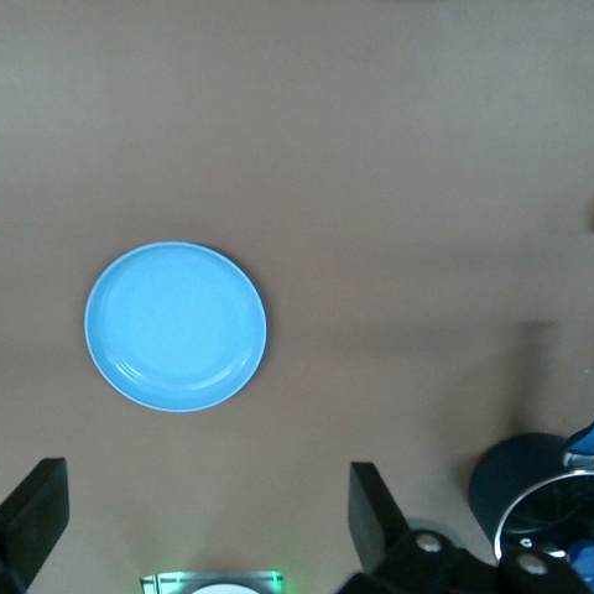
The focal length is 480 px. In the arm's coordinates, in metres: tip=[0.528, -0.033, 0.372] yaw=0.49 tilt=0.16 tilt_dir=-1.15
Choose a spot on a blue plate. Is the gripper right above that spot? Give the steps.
Blue plate: pixel (175, 324)
Going straight down, the gripper lands at: (234, 265)
Gap right in the image: about -0.068 m
Gap up in the image: about -0.070 m
Image right, in the arm's axes = (cos(yaw), sin(yaw)) = (cos(0.49), sin(0.49)) = (0.882, 0.471)
Image up, in the arm's axes = (-sin(yaw), cos(yaw)) = (-0.471, 0.882)
Move = gap right * image right + gap up * image up = -0.068 * (0.882, 0.471) + (-0.070) * (-0.471, 0.882) = (-0.027, -0.094) m
Target = tip + move = (0.528, -0.033) + (-0.027, -0.094) = (0.501, -0.127) m
Distance to move = sqrt((-0.027)^2 + (-0.094)^2) = 0.098 m
Lined up (within 0.02 m)? 0.098 >= 0.02, so no
